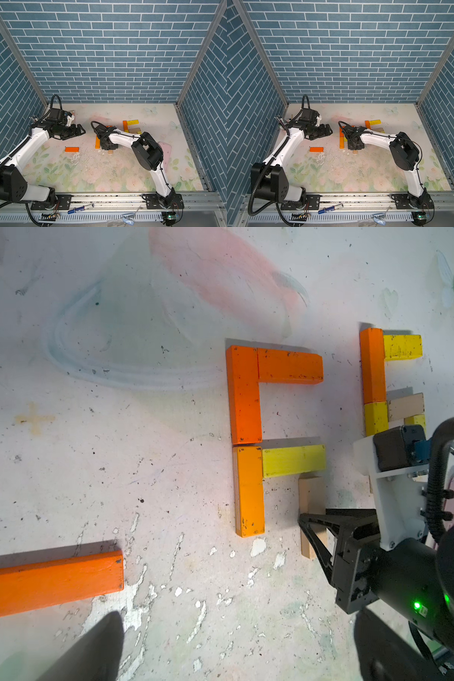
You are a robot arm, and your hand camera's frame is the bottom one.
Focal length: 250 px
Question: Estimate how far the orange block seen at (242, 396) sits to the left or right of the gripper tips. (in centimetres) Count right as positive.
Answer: 0.4

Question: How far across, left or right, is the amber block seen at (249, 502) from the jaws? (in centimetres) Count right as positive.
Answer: 1.2

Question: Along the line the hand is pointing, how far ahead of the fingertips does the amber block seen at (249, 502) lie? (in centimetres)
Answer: 15.6

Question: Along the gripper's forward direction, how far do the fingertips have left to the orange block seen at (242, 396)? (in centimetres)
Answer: 19.3

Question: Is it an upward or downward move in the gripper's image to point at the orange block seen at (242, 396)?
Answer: up

